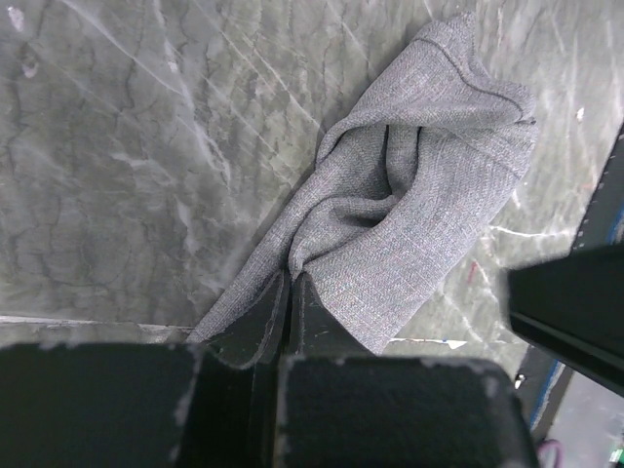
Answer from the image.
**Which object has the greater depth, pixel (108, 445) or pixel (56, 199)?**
pixel (56, 199)

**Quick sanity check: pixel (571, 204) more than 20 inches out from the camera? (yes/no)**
No.

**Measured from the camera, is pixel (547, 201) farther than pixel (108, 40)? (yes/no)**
Yes.

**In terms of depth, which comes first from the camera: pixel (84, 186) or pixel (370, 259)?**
pixel (84, 186)

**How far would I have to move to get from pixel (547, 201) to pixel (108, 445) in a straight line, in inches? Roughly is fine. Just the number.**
12

